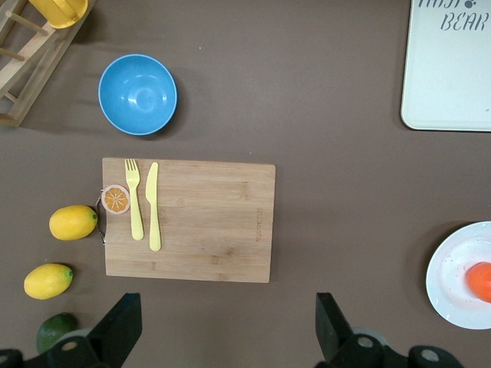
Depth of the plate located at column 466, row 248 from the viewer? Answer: 0.594 metres.
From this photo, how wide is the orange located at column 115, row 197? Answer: 0.053 metres.
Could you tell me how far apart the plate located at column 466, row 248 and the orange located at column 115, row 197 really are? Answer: 0.701 metres.
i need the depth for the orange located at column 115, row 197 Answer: 0.565 metres.
